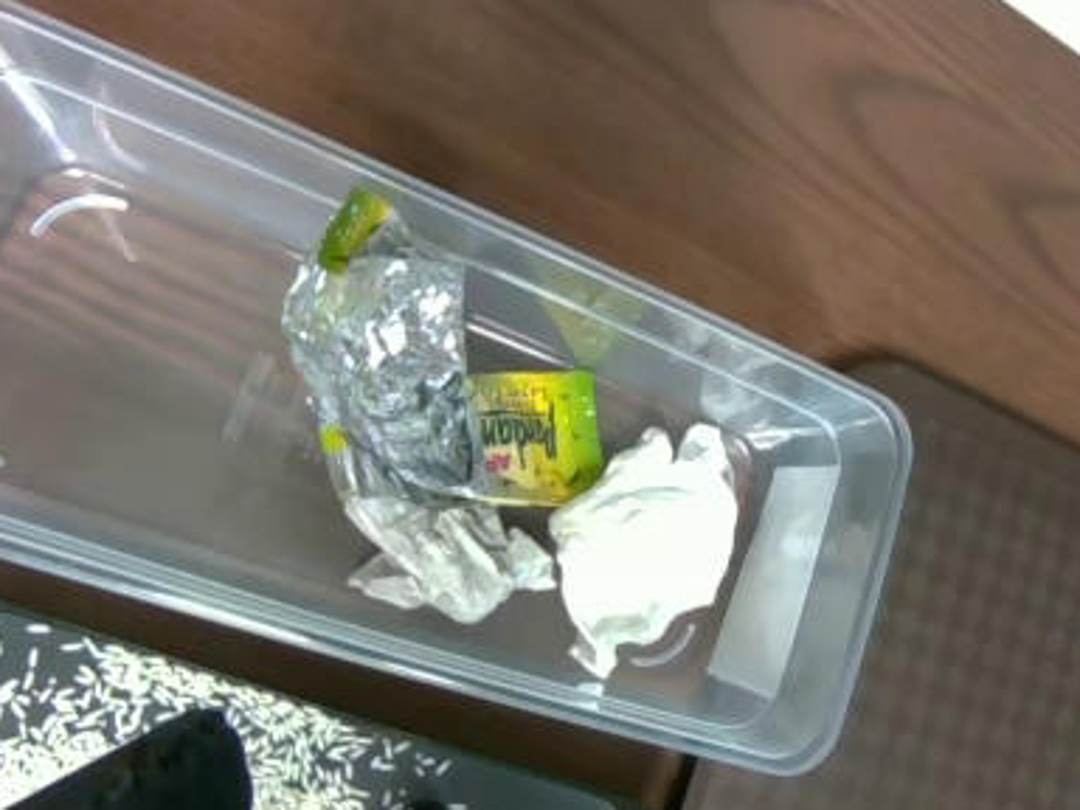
[request] Going left to right through the image, is the white tissue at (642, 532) the first of the white tissue and the silver foil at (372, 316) you would count?
[reply] no
[request] Copying the photo's arrangement of the silver foil and the white tissue onto a shelf, which side would the white tissue occupy, right or left?
[reply] right
[request] Ranking the objects by how close they appear to the image's bottom edge, closest first, does the silver foil rank above the white tissue?
[reply] no
[request] With image rows numbered from the top starting at zero, is the row number of the white tissue smaller than that of the silver foil?
[reply] no
